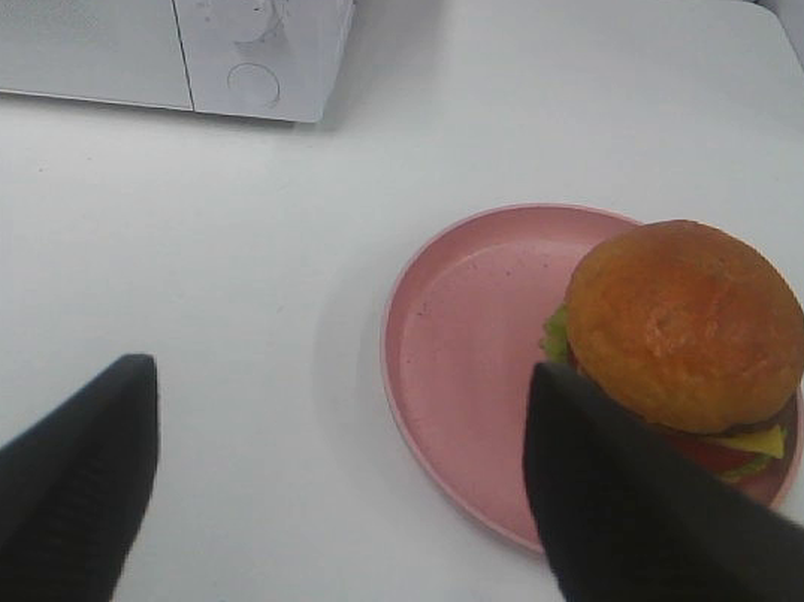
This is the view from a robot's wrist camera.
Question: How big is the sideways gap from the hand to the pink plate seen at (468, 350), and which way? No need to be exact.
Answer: 6 centimeters right

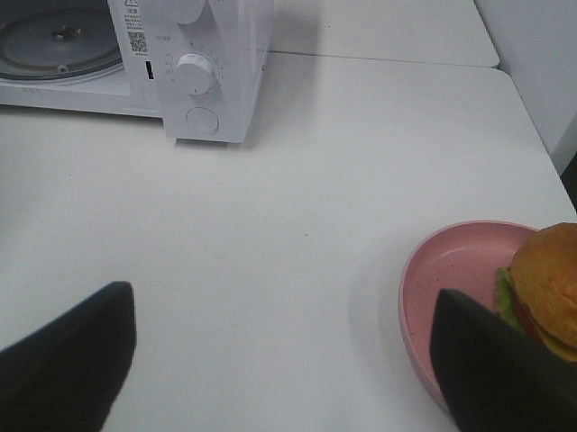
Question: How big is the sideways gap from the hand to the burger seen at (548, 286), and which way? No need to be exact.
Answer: 17 centimeters right

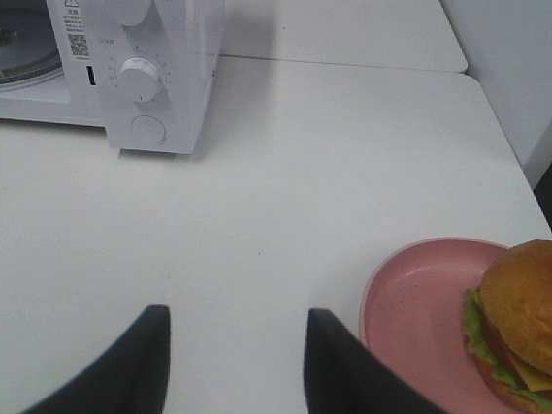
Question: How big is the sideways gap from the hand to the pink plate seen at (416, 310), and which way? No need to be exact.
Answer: 14 centimeters right

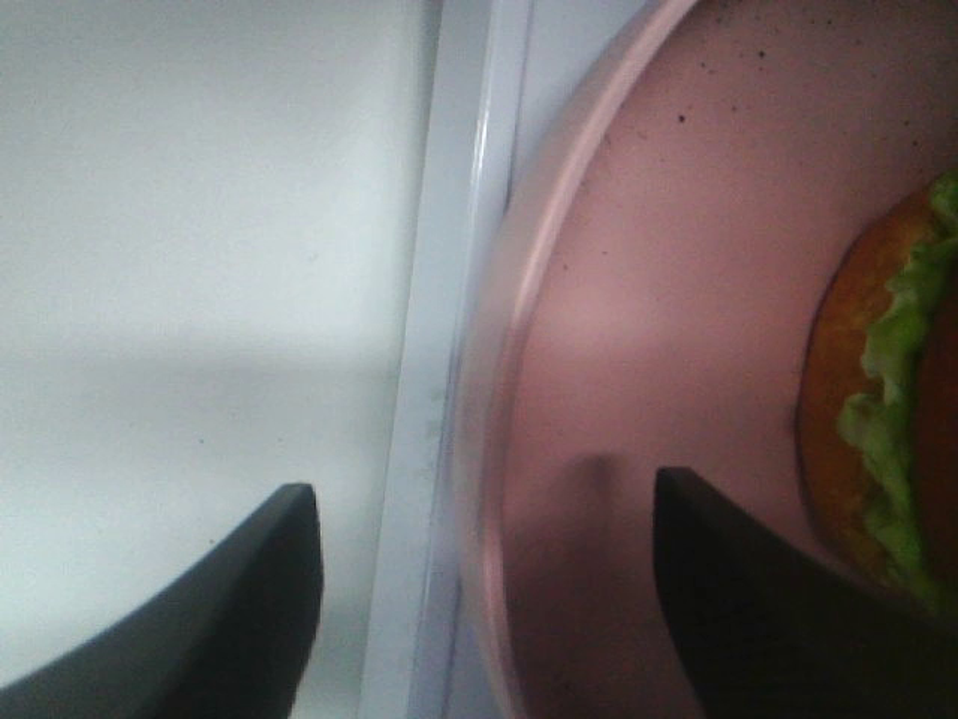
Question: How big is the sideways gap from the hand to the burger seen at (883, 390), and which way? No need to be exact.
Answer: 7 centimeters right

